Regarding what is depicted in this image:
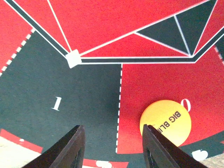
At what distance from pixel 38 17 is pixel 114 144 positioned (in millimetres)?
140

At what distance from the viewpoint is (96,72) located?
0.421ft

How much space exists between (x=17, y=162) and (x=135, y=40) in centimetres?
16.9

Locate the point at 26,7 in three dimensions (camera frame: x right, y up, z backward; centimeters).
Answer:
(-7.8, 7.0, -12.3)

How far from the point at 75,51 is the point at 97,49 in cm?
2.1

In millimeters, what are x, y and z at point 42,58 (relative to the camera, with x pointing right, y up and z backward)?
(-64, 23, -127)

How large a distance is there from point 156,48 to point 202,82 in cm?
5.5

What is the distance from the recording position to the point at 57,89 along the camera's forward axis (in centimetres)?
12.9

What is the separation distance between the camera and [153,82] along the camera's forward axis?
5.08 inches

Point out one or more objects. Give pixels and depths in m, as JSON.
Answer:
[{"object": "orange disc", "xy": [165, 122], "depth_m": 0.128}, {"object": "mat", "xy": [87, 94], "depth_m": 0.130}]

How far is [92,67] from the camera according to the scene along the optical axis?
0.128 metres

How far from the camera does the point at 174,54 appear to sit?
12.7cm

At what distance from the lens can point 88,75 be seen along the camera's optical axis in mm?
128

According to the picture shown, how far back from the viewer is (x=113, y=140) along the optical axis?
13.4cm

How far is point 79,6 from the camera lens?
0.404 ft
